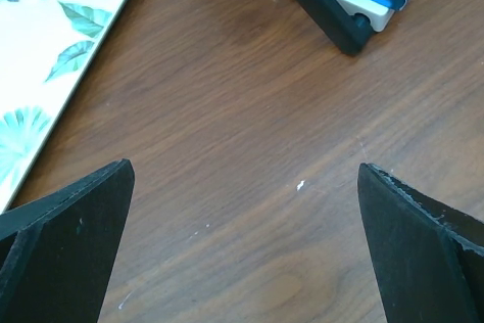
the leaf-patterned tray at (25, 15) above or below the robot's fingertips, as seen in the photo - above
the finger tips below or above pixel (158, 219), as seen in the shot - above
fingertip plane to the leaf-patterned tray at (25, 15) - 23.6 centimetres
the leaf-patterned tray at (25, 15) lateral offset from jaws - left: 22.0 centimetres
